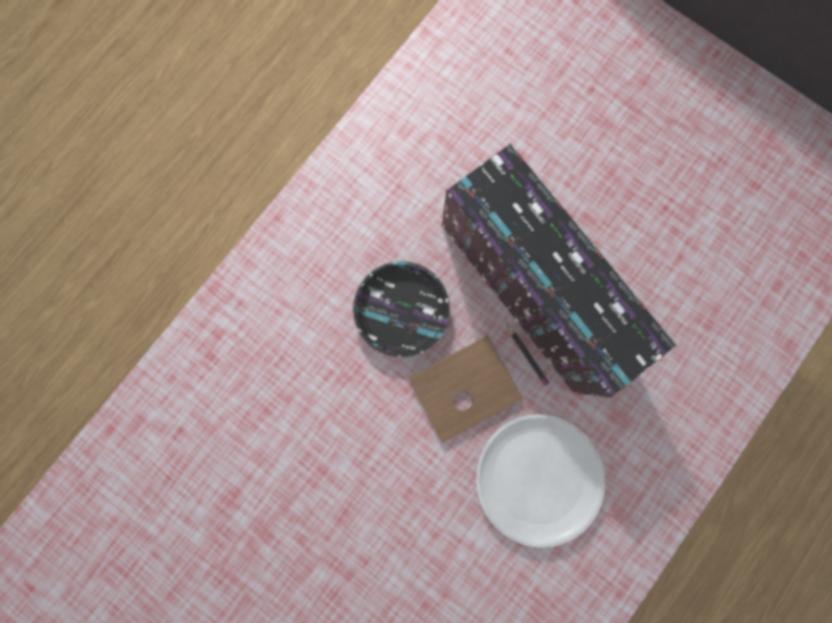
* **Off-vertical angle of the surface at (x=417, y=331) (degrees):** 90
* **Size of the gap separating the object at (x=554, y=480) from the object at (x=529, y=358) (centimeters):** 3.4
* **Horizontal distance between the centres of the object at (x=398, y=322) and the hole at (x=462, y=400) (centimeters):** 12.9
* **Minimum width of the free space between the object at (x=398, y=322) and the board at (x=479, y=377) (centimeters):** 1.9
